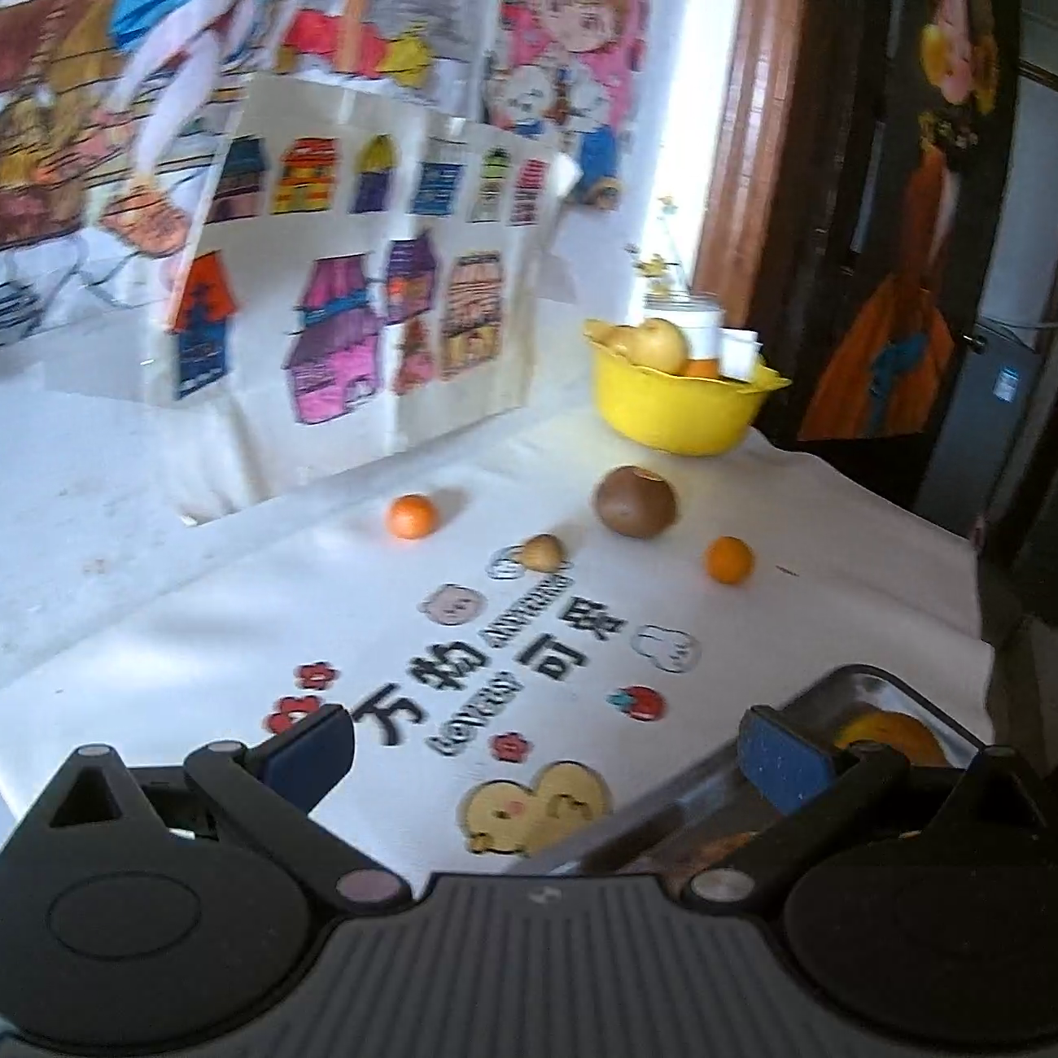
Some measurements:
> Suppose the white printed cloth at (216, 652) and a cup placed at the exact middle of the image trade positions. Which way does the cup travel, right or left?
left
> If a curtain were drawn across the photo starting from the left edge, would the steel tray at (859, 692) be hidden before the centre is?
no
